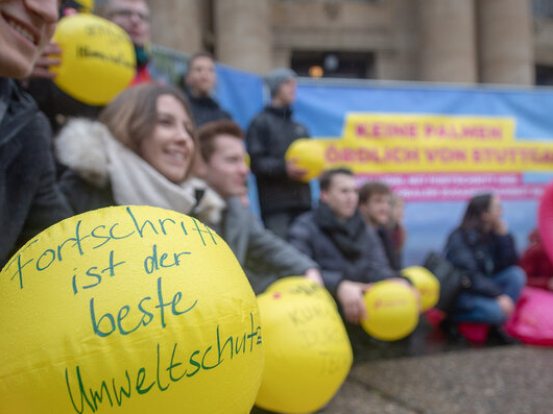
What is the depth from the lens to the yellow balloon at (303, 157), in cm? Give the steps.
Edge pixels: (305, 138), (305, 182)
Real size across the view ≈ 32.6 cm
Size in pixels = 182 − 138 = 44 px
Focal length ≈ 510 px
Distance from the camera = focal length × real size ÷ size in pixels = 510 × 32.6 ÷ 44 = 377.9 cm
